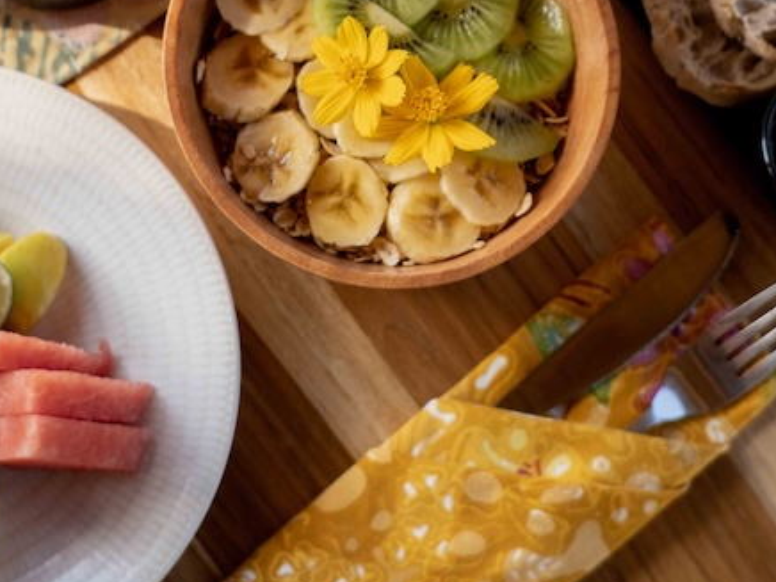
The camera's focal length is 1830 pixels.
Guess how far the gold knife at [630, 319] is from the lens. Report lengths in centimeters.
approx. 61.7 centimeters

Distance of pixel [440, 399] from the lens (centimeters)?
approx. 61.4 centimeters

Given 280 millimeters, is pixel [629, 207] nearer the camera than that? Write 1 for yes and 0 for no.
0

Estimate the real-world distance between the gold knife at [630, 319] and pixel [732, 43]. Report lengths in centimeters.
approx. 10.3 centimeters

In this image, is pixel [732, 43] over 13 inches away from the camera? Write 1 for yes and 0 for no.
1

